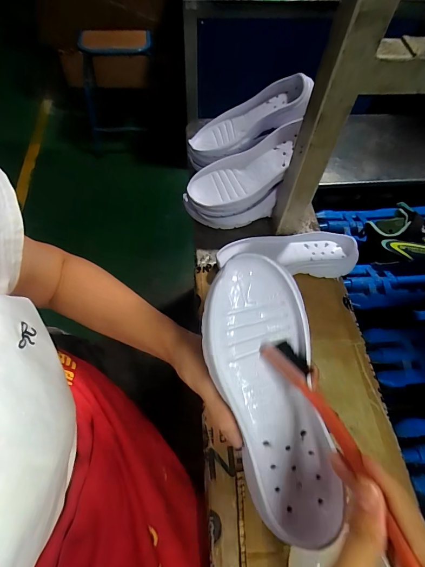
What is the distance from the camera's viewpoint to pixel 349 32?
0.30 metres

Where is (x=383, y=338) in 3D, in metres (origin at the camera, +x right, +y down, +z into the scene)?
(0.287, 0.092, 0.533)

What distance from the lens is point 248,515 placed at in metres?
0.36

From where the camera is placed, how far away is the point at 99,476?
0.36 meters

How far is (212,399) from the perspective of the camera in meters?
0.27

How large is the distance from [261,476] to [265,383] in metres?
0.07

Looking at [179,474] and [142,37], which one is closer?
[179,474]

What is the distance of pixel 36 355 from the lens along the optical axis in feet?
0.79

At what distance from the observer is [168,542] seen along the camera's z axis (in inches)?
14.38

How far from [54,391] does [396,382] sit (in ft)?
1.58

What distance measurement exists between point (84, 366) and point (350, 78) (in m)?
0.48

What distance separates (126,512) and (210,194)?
1.498 ft

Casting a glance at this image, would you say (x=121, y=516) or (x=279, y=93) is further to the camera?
(x=279, y=93)

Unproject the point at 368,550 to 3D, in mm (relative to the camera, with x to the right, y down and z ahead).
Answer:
(83, 143, 169)

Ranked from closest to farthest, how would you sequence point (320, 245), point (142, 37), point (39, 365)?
point (39, 365)
point (320, 245)
point (142, 37)

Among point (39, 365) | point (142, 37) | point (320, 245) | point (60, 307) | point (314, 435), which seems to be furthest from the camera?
point (142, 37)

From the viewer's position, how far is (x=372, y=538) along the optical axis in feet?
0.56

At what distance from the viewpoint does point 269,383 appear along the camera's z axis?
0.885ft

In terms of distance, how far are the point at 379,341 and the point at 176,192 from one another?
4.923ft

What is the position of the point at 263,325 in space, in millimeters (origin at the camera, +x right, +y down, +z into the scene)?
(44, 37, 276)

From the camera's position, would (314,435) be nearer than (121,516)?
Yes

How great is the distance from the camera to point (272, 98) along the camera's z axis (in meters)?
0.58

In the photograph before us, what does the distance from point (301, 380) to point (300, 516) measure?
115mm
